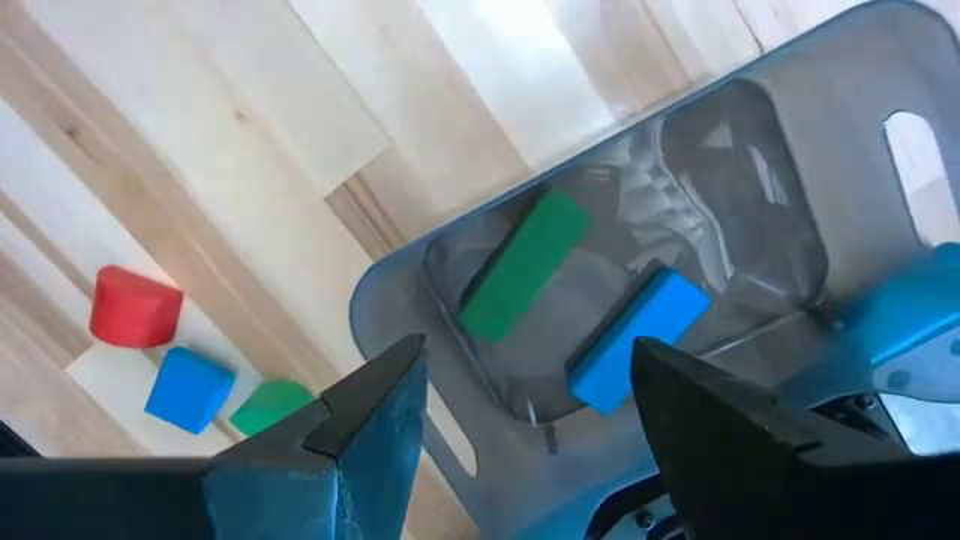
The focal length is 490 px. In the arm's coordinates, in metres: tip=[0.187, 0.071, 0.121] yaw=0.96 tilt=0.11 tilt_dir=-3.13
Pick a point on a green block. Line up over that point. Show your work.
Green block: at (545, 237)
Spot straight below the gripper: (526, 248)
Error right in the image ~ 0.009 m
Error up in the image ~ 0.005 m
Image right, in the arm's axes = (cos(yaw), sin(yaw)) = (cos(0.96), sin(0.96)) = (0.574, 0.819)
Image up, in the arm's axes = (-sin(yaw), cos(yaw)) = (-0.819, 0.574)
Move = error right * image right + error up * image up = 0.009 * (0.574, 0.819) + 0.005 * (-0.819, 0.574) = (0.001, 0.010) m
Goal = tip + move = (0.187, 0.071) + (0.001, 0.010) = (0.188, 0.081) m
Distance to move = sqrt(0.001**2 + 0.010**2) = 0.010 m
Lined up to begin with (within 0.02 m)? 0.010 < 0.02, so yes
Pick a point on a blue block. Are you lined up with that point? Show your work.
Blue block: at (668, 306)
Spot straight below the gripper: (526, 248)
Error right in the image ~ 0.066 m
Error up in the image ~ -0.026 m
Image right, in the arm's axes = (cos(yaw), sin(yaw)) = (cos(0.96), sin(0.96)) = (0.574, 0.819)
Image up, in the arm's axes = (-sin(yaw), cos(yaw)) = (-0.819, 0.574)
Move = error right * image right + error up * image up = 0.066 * (0.574, 0.819) + (-0.026) * (-0.819, 0.574) = (0.059, 0.039) m
Goal = tip + move = (0.187, 0.071) + (0.059, 0.039) = (0.246, 0.110) m
Distance to move = sqrt(0.059**2 + 0.039**2) = 0.071 m
Lined up (within 0.02 m)? 0.071 >= 0.02, so no
